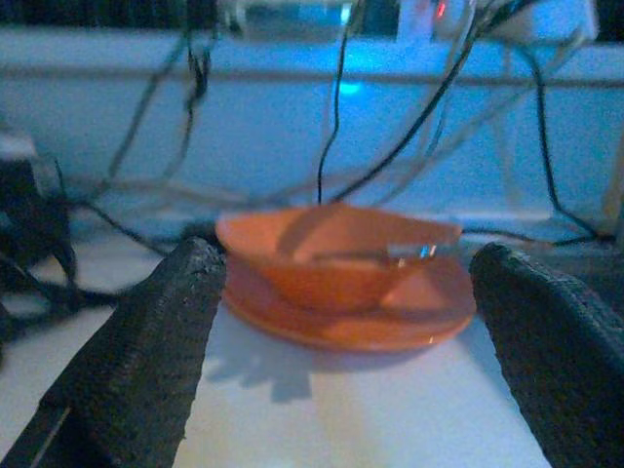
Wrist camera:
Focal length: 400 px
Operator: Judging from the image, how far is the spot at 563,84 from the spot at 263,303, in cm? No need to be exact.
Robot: Around 42cm, point to point.
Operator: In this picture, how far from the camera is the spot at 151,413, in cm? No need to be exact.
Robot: Somewhere near 6cm.
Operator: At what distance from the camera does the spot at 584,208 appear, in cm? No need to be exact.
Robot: Depth: 50cm.
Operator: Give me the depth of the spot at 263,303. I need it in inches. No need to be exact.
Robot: Roughly 12in.
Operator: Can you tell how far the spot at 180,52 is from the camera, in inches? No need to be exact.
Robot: The depth is 16in.
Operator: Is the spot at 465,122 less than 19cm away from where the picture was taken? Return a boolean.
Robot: false
